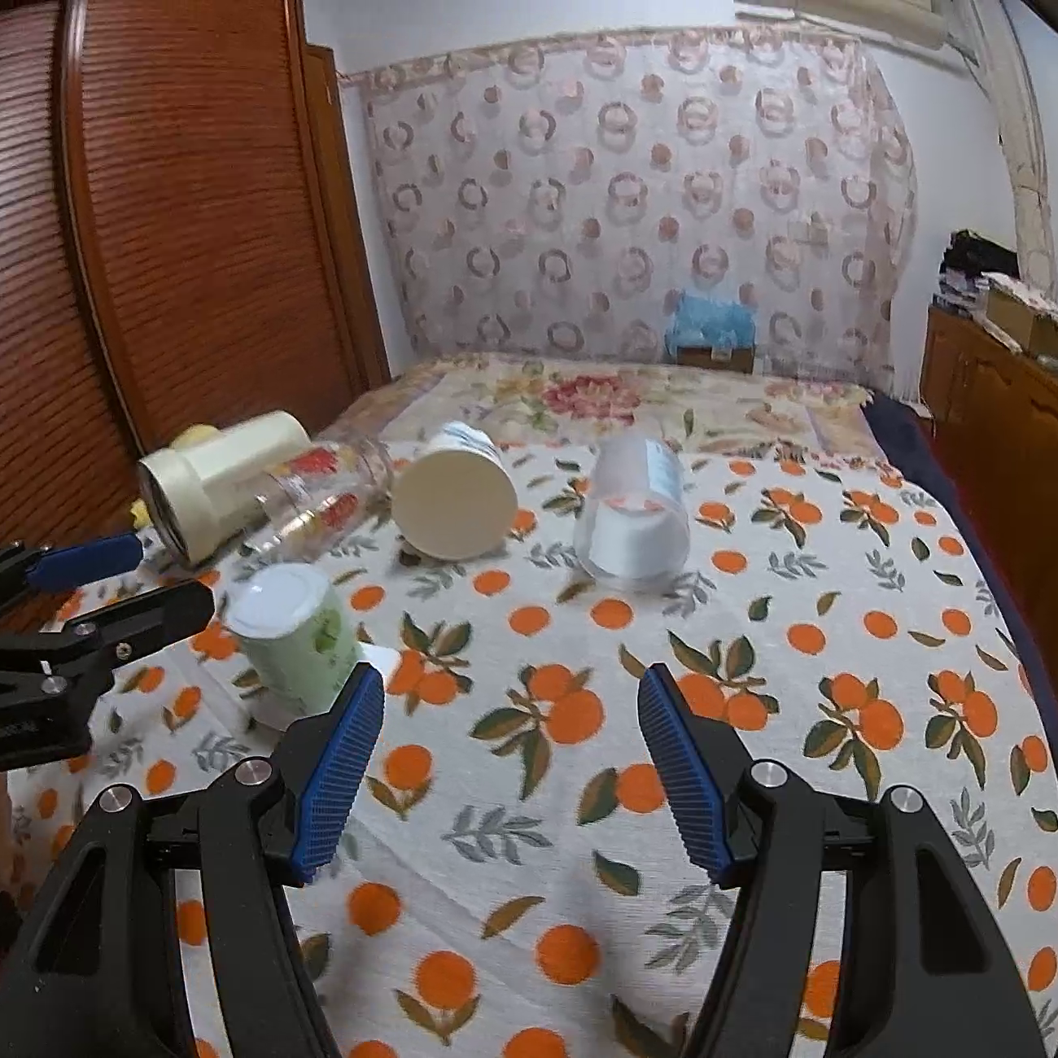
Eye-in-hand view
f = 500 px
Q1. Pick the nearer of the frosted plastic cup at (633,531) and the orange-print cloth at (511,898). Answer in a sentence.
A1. That's the orange-print cloth.

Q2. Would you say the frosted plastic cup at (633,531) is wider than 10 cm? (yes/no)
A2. No.

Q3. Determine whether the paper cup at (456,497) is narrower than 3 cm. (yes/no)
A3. No.

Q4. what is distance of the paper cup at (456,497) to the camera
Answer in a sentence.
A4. That's 28 cm.

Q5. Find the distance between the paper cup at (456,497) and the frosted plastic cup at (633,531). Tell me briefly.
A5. Approximately 10 cm.

